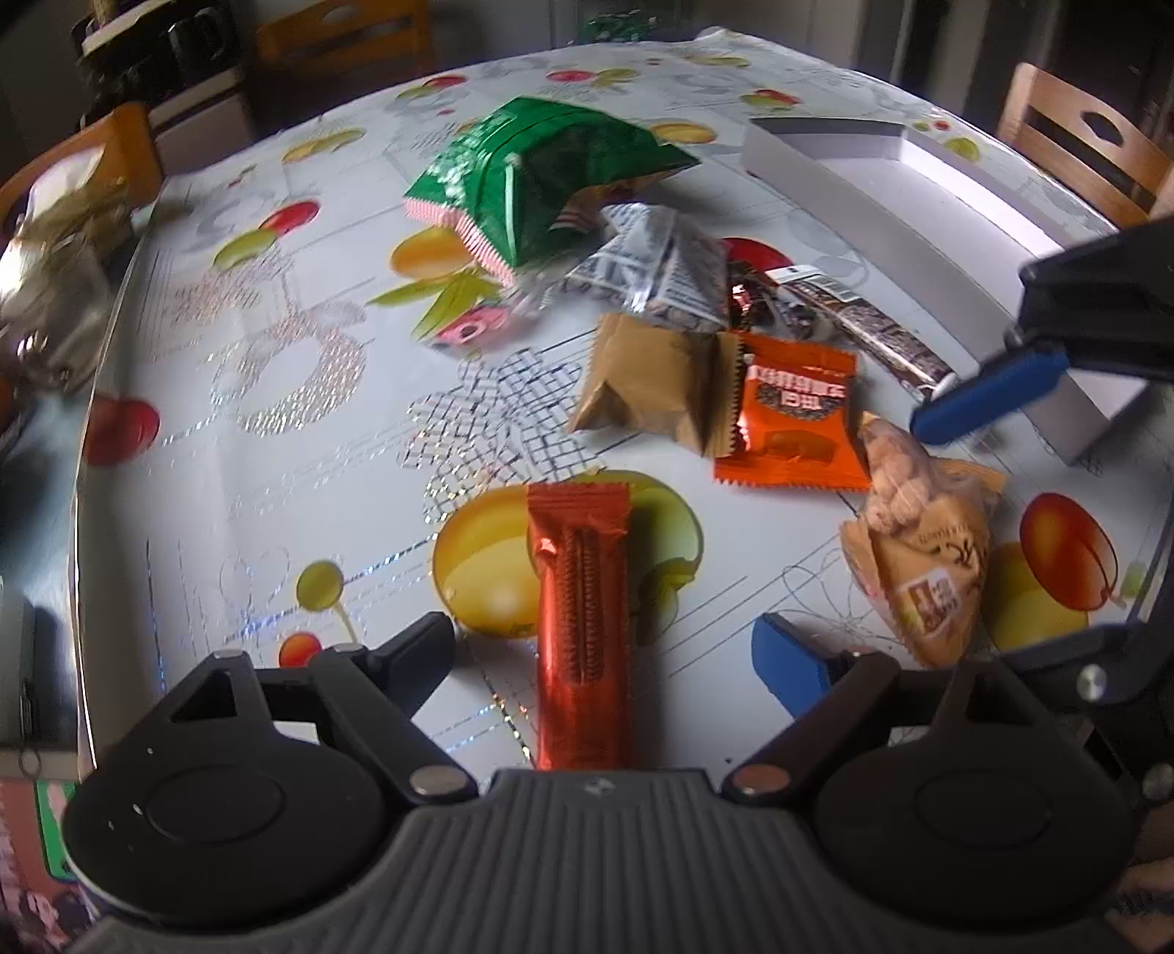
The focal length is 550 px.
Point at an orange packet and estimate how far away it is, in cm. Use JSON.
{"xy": [797, 389], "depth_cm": 19.3}
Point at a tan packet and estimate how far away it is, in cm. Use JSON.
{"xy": [654, 379], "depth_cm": 18.2}
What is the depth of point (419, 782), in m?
0.057
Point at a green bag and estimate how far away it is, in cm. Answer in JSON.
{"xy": [523, 183], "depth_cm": 22.4}
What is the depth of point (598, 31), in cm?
111.9
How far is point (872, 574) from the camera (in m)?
0.134
